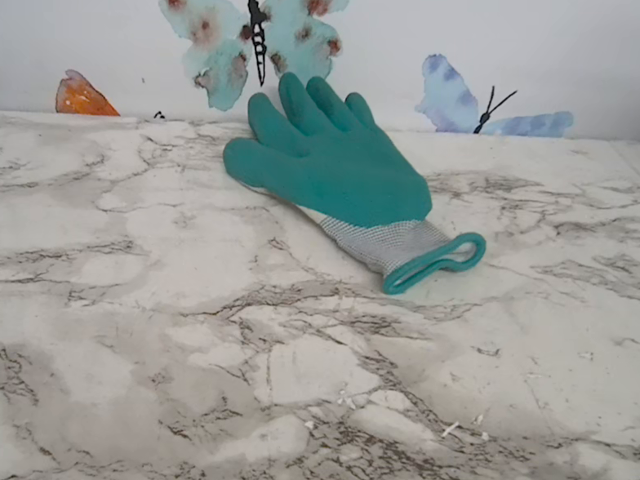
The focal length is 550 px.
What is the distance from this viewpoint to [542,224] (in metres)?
0.37

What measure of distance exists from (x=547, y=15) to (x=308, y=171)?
0.24 metres

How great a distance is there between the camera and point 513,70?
0.49 m

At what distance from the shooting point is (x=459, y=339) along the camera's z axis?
28.4 centimetres

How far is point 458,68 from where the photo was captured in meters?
0.49

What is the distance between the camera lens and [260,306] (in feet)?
0.93

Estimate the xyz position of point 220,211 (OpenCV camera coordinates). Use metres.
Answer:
(-0.065, -0.016, 0.346)

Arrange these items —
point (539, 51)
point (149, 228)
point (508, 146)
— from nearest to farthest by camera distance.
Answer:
point (149, 228), point (508, 146), point (539, 51)

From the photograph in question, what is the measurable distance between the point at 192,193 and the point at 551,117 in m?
0.32

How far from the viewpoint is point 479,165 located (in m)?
0.43

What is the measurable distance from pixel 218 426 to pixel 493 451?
0.372ft

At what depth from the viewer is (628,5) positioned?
1.559 ft

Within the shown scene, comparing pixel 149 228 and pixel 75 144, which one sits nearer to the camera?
pixel 149 228

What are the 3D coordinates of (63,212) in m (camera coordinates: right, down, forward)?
(-0.162, -0.016, 0.325)

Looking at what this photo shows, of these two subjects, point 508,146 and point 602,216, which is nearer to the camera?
point 602,216

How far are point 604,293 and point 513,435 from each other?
0.12 meters

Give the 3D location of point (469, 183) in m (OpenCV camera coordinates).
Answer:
(0.097, -0.033, 0.405)

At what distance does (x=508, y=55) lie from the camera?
486 mm

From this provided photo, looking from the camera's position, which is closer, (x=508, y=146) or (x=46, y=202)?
(x=46, y=202)

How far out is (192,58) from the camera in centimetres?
45.9

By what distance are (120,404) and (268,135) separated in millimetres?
232

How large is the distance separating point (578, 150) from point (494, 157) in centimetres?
6.8

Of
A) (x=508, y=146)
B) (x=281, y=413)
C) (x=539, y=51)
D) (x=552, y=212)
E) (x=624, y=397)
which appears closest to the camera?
(x=281, y=413)
